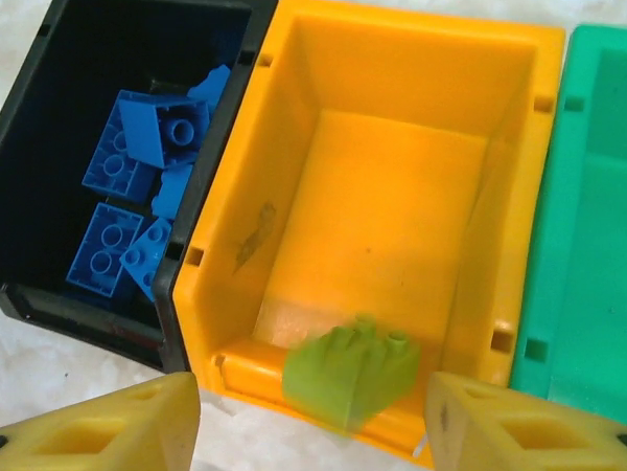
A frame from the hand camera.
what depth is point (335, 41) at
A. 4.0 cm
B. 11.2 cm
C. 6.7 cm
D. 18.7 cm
D.
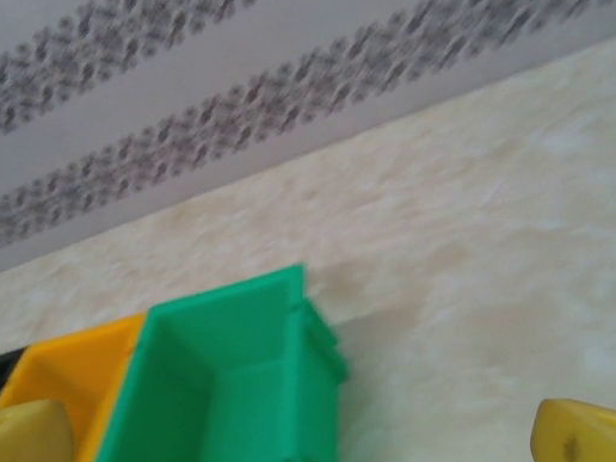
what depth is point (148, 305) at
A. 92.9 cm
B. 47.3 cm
B.
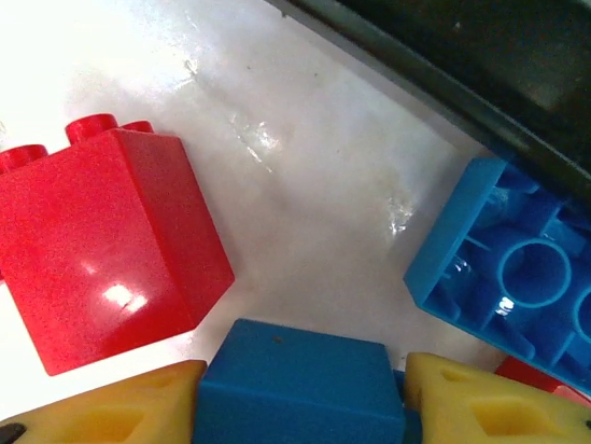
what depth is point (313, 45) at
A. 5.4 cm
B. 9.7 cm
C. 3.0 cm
B.
